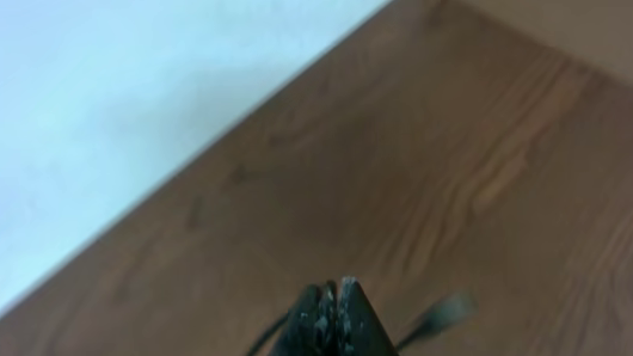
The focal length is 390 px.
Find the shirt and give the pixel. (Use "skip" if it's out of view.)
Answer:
skip
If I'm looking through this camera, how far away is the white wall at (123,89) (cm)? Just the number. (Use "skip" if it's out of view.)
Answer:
45.0
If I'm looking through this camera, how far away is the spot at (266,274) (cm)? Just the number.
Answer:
49.1
